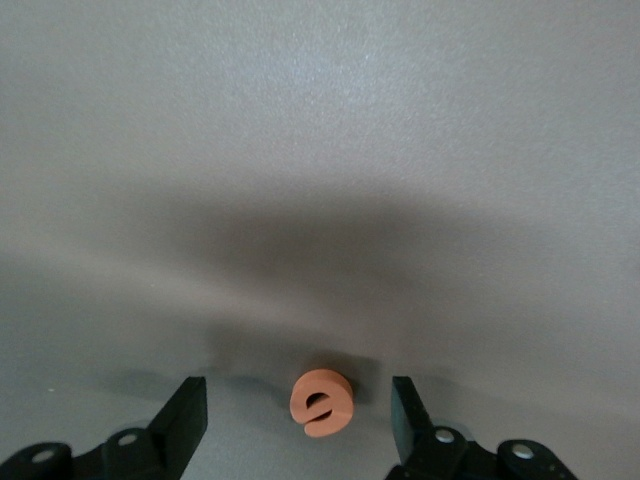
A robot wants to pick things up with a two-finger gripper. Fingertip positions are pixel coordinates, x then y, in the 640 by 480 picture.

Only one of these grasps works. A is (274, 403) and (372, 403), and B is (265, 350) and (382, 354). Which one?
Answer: A

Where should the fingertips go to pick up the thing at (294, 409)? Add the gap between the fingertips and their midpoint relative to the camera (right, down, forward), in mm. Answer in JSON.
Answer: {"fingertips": [[265, 395], [380, 398]], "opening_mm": 47, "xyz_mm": [0, 62, 158]}

